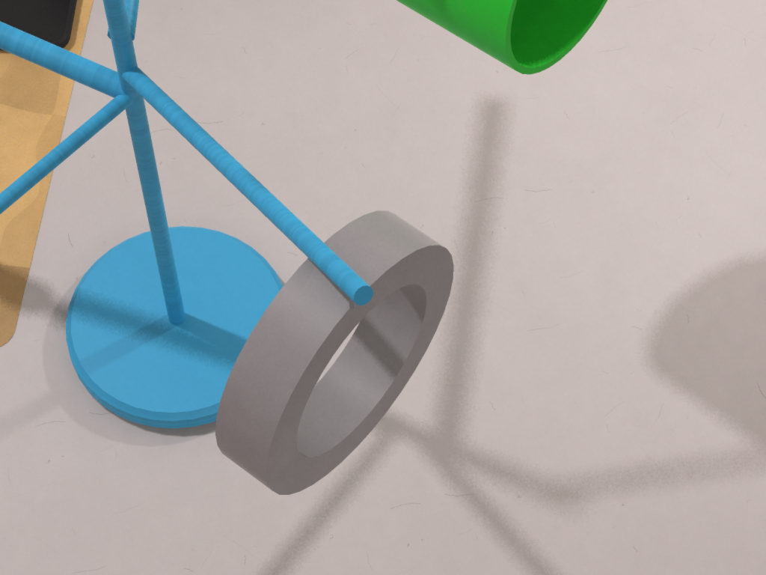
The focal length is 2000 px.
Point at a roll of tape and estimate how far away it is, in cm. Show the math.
Pixel: (310, 342)
Edges: (247, 471), (419, 230)
Span in the image = sqrt((419 - 247)^2 + (471 - 230)^2) = 296 px
True span: about 10.7 cm
Distance from the camera = focal length * true span / span in the image = 2000 * 10.7 / 296 = 72.3 cm
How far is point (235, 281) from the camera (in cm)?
100.3
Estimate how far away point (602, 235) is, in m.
1.031
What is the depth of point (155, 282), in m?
1.003
